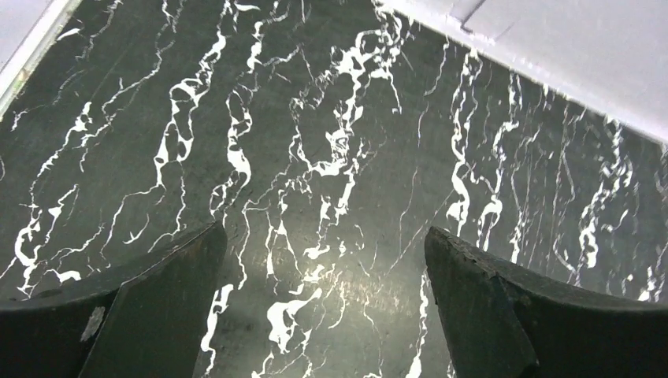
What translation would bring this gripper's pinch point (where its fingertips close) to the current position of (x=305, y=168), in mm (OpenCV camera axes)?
(-18, -40, 163)

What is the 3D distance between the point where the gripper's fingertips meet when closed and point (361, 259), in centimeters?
16.7

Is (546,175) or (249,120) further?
(546,175)

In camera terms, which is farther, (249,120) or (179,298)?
(249,120)

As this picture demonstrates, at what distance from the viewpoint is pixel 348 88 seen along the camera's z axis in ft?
1.124

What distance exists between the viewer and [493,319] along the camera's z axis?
88 millimetres

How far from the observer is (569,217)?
14.95 inches

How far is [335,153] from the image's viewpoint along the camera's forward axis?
323 mm

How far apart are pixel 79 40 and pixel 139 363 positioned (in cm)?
31.2

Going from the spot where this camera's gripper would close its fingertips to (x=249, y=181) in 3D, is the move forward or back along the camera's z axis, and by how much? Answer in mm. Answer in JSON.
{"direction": "forward", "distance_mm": 147}

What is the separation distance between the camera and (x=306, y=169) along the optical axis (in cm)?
31.2

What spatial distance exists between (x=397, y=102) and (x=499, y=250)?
0.184m

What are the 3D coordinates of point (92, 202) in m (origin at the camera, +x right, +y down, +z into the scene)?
(-0.183, 0.008, 0.262)

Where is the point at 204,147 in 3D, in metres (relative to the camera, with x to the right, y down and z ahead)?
(-0.106, -0.039, 0.293)

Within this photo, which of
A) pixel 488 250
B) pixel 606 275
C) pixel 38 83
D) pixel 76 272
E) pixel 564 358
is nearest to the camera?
pixel 564 358

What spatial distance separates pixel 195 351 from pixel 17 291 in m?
0.209

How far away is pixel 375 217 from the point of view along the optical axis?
1.047ft

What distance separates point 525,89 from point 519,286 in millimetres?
404

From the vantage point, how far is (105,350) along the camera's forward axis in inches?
2.81

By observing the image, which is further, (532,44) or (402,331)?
(532,44)

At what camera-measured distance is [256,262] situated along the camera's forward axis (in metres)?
0.283

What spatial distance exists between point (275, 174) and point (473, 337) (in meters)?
0.230

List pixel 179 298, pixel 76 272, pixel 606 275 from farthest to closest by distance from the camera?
1. pixel 606 275
2. pixel 76 272
3. pixel 179 298

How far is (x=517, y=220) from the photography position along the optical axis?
36.0cm

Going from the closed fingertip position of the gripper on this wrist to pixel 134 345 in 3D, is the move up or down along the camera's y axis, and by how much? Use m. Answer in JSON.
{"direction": "down", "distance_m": 0.019}

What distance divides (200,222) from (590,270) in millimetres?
409

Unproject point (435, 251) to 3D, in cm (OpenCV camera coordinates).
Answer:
(4.3, 2.4, 13.6)
